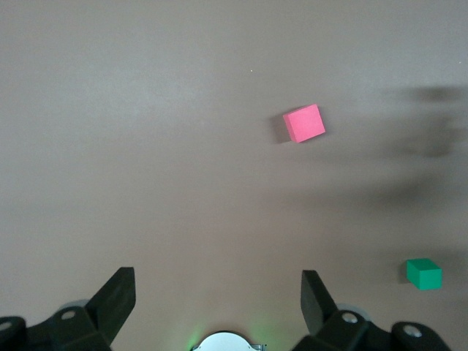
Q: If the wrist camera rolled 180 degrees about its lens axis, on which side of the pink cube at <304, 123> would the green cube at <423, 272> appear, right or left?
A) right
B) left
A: B
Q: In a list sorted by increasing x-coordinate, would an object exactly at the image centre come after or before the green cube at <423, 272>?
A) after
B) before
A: B
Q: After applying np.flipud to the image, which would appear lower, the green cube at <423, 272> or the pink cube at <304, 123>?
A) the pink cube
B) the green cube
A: A
